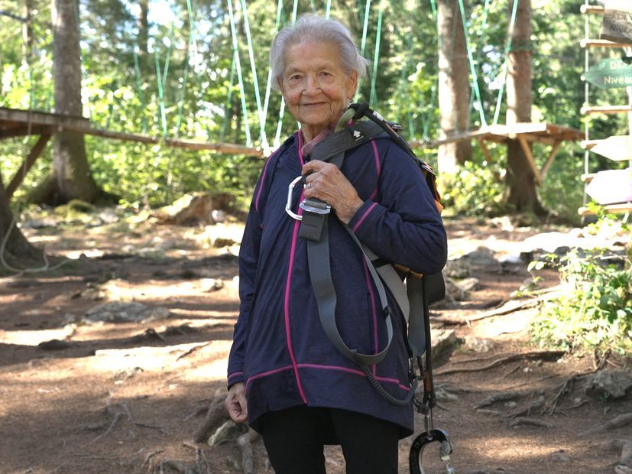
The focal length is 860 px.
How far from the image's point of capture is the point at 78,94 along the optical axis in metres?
13.2

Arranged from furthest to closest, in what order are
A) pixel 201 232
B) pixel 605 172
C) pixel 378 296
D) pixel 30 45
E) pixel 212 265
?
1. pixel 30 45
2. pixel 201 232
3. pixel 212 265
4. pixel 605 172
5. pixel 378 296

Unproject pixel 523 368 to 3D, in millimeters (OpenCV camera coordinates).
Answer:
(1085, 690, 4513)

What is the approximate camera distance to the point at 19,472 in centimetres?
353

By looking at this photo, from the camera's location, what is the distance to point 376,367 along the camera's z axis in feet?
5.63

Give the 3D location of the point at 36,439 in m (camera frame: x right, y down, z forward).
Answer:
(-1.27, 0.92, 3.91)

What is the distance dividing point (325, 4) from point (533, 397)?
44.2 feet

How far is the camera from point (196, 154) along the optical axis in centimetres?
1410

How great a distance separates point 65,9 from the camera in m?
13.3

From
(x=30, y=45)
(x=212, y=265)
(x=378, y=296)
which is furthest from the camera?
(x=30, y=45)

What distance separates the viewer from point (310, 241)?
176 cm

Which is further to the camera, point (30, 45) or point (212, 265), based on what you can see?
point (30, 45)

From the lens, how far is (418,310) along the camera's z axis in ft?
6.08

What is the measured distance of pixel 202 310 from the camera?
659cm

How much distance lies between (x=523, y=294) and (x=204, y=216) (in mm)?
7701

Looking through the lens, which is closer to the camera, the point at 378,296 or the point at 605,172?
the point at 378,296

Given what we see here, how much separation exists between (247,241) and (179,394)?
2559mm

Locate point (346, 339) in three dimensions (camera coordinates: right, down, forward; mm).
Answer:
(61, 204, 1709)

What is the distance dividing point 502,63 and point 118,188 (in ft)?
25.5

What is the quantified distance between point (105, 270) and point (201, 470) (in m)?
5.28

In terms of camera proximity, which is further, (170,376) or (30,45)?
(30,45)

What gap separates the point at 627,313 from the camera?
170 inches

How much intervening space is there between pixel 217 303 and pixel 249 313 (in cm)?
505
